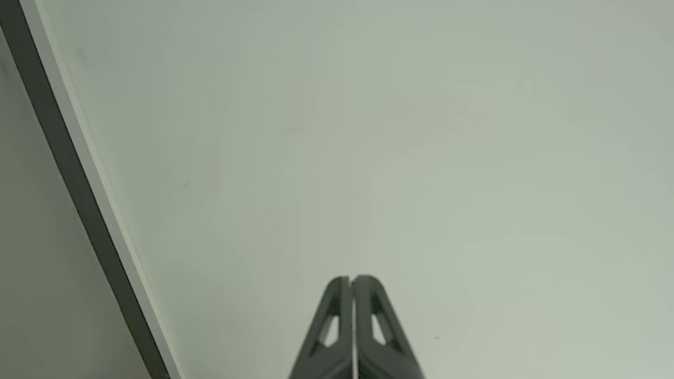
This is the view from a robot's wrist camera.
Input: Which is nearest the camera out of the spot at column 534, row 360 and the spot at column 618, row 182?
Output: the spot at column 618, row 182
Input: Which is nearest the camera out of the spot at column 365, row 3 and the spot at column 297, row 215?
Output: the spot at column 365, row 3
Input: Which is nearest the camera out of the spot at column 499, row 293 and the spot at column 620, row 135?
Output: the spot at column 620, row 135
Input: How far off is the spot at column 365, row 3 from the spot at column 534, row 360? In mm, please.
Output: about 700 millimeters
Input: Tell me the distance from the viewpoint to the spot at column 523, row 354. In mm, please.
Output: about 791 millimeters
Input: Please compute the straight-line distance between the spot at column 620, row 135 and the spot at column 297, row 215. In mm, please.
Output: about 493 millimeters
